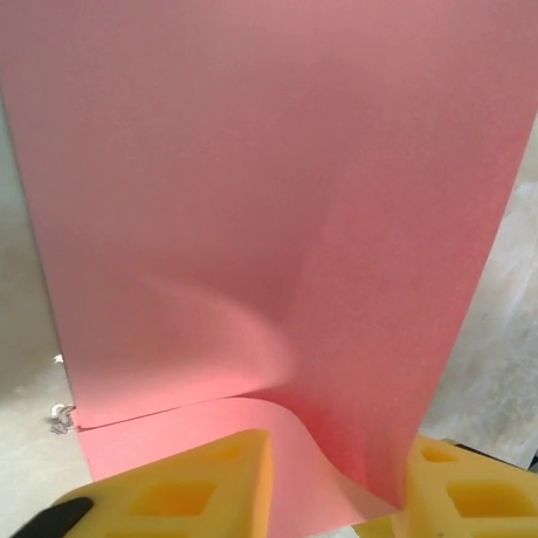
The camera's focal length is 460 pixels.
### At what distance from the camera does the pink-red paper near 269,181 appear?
The camera sees the pink-red paper near 269,181 at a depth of 10.5 centimeters.

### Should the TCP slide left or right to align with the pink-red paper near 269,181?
To bring the tool in line with the pink-red paper near 269,181, nudge it left.

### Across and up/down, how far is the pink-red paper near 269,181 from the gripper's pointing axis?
The alignment correction needed for the pink-red paper near 269,181 in gripper coordinates is 1.4 centimeters to the left and 4.7 centimeters up.

